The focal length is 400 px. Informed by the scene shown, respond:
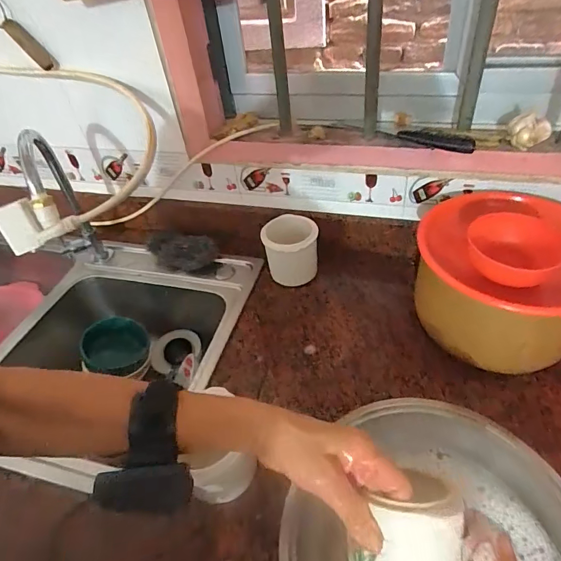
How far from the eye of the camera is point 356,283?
69.2 cm

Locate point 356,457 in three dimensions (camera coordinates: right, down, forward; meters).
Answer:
(0.059, 0.134, 0.317)

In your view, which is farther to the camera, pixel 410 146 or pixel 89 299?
pixel 89 299

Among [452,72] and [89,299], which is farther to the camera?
[89,299]

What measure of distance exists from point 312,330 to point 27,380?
39.4 centimetres

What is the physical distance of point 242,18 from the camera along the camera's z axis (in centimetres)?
112.9

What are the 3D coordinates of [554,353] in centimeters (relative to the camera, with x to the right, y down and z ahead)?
(33.9, 8.8, 49.2)

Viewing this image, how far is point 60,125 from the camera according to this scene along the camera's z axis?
0.721 metres

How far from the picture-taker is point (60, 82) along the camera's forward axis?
0.648 meters

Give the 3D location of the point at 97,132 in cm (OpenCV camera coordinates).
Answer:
(-33.0, -27.1, 71.3)

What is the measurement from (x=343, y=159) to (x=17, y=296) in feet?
2.589

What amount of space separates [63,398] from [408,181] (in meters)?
0.537

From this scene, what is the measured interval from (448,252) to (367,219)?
179 millimetres

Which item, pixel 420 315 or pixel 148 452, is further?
pixel 420 315

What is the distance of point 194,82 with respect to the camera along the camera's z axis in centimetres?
62.7

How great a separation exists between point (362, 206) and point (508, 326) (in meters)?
0.302

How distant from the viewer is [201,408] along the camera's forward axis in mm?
337

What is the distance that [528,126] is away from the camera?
0.527m

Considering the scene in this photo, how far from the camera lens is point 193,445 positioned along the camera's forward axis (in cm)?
33.8

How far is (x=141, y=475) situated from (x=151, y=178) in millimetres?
577

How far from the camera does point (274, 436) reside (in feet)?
1.056

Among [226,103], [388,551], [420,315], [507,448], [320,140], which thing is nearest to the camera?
[388,551]

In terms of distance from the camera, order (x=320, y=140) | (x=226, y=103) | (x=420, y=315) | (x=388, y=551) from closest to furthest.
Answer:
(x=388, y=551) → (x=420, y=315) → (x=320, y=140) → (x=226, y=103)
